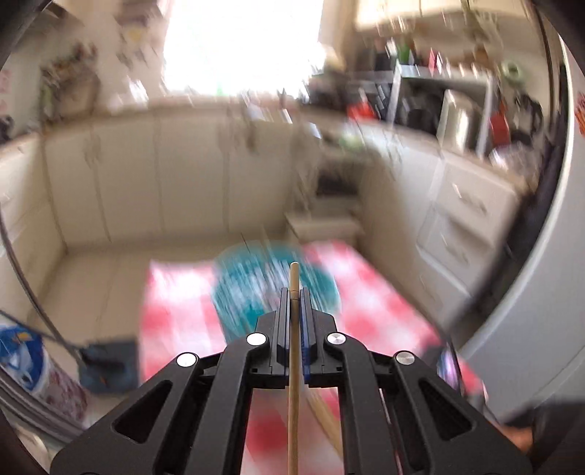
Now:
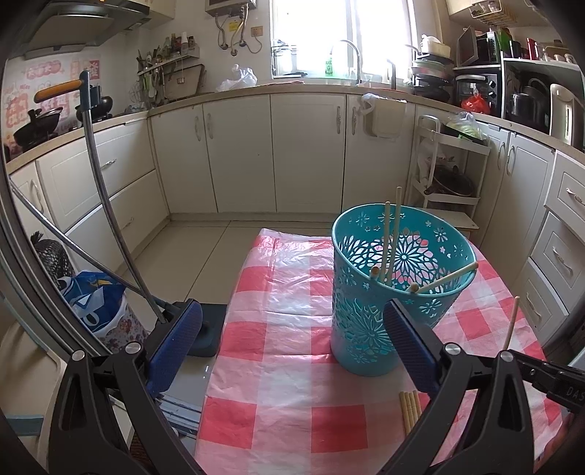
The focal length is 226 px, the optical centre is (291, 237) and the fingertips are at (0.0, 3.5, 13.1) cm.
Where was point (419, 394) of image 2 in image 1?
[323, 396]
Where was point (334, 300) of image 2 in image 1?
[224, 328]
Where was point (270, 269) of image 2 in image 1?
[166, 303]
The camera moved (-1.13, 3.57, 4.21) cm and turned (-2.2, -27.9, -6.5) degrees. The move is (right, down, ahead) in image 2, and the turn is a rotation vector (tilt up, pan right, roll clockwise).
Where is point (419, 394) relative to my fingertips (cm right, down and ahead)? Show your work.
In image 1: (323, 396)
Lens distortion: too large to triangulate
Depth ~ 18.0 cm
Right of the camera ~ 14.7 cm
Down from the camera ~ 18.1 cm
From the fingertips = (right, down, depth) - fingertips = (14.7, 18.1, 18.0) - (0.0, 3.5, 13.1) = (14.7, 14.6, 4.9) cm
If I closed now, would that point be between the fingertips? no
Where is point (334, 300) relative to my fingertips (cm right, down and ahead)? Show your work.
In image 1: (224, 328)
Lens distortion: too large to triangulate
Depth ~ 19.5 cm
Right of the camera ~ 3.9 cm
Down from the camera ~ 5.7 cm
From the fingertips = (right, down, depth) - fingertips = (3.9, 5.7, 19.5) - (0.0, 3.5, 13.1) = (3.9, 2.2, 6.4) cm
If I closed now, would that point be between the fingertips? no
